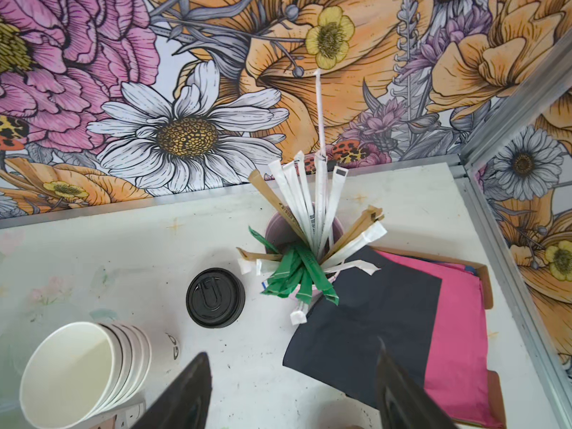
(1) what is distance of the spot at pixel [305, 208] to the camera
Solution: That's 29.0 centimeters.
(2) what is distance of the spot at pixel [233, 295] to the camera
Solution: That's 38.5 centimeters.
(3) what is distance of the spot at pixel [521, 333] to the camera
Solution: That's 39.1 centimeters.
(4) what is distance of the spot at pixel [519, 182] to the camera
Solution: That's 43.7 centimeters.
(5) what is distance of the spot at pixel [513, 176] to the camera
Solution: That's 44.6 centimeters.
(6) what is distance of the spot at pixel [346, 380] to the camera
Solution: That's 32.0 centimeters.
